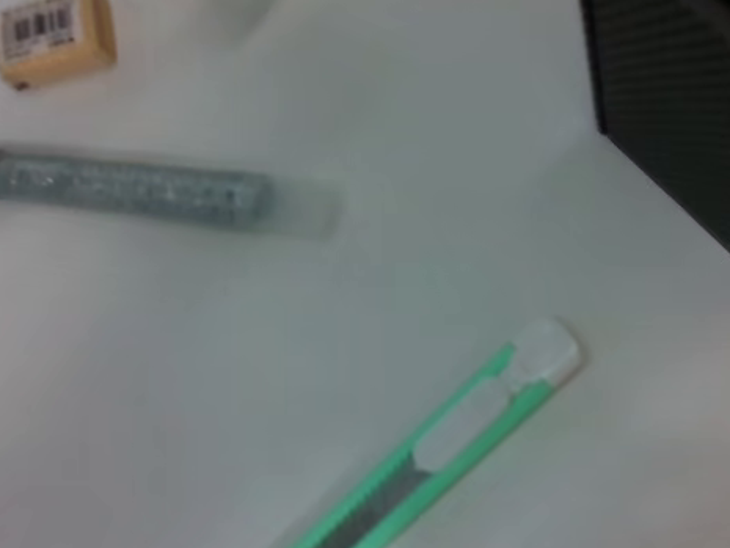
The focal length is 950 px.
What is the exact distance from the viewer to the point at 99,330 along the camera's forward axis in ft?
0.89

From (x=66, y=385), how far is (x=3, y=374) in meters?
0.02

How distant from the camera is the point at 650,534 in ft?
0.72

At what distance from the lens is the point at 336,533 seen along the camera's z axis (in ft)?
0.78

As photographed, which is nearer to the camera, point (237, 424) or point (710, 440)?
point (710, 440)

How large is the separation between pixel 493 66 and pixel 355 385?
9.4 centimetres

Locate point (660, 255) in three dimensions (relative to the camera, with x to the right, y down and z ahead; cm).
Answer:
(7.4, -0.5, 23.4)

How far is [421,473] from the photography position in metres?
0.23

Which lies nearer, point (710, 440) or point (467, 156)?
point (710, 440)

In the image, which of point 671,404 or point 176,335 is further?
point 176,335

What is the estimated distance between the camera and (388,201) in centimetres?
25.6

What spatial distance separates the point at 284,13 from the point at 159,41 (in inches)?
1.53

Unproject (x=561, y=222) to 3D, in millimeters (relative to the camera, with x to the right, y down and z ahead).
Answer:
(51, -13, 242)

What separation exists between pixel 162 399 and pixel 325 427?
0.05 metres

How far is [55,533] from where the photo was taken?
260 mm

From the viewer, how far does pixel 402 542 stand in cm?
23.4

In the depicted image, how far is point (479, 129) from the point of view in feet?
0.83
